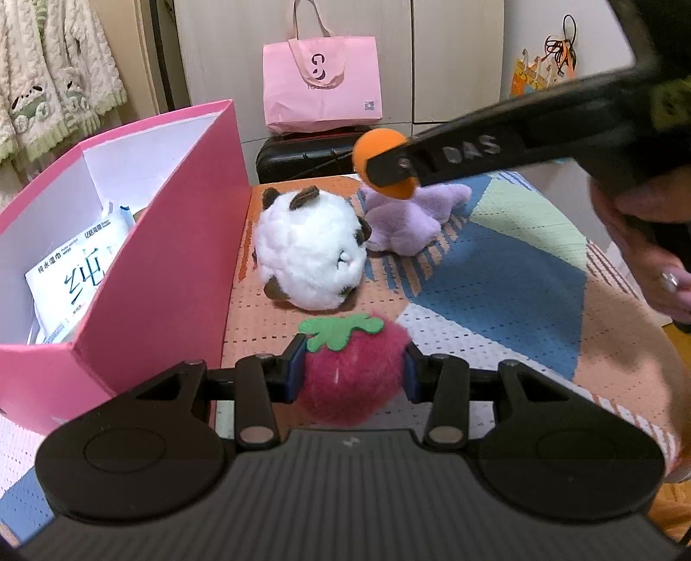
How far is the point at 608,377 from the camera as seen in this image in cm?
15.2

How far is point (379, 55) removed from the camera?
83.1 centimetres

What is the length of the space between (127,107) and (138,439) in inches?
48.89

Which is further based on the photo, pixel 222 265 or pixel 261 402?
pixel 222 265

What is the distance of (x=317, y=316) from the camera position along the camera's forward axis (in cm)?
21.0

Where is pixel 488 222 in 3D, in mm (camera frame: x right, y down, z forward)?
(133, -41, 286)

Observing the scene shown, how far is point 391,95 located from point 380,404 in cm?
100.6

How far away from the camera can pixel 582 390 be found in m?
0.15

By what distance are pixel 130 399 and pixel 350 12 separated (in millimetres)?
1020

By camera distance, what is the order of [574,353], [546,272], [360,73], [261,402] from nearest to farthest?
[261,402], [574,353], [546,272], [360,73]

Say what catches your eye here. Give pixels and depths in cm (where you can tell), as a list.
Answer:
- patterned cover [497, 276]: 23.1 cm
- wet wipes pack [76, 281]: 19.1 cm
- orange sponge ball [376, 147]
- pink box [169, 259]: 13.1 cm
- lilac plush [406, 220]: 23.8 cm

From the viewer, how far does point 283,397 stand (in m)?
0.10

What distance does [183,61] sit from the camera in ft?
2.38

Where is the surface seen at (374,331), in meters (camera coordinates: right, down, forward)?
(0.011, 0.028, 0.136)

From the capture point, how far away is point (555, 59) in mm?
589

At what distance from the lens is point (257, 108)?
87.4cm

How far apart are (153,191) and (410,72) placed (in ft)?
2.90

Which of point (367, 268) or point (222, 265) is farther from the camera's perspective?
point (367, 268)
